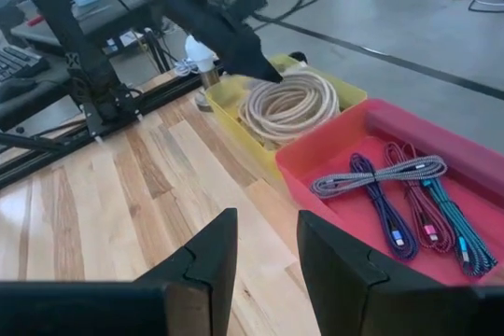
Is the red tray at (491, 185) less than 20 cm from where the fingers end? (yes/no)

No.

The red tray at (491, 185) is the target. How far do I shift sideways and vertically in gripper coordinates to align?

Right by 27.3 cm / down by 8.1 cm.

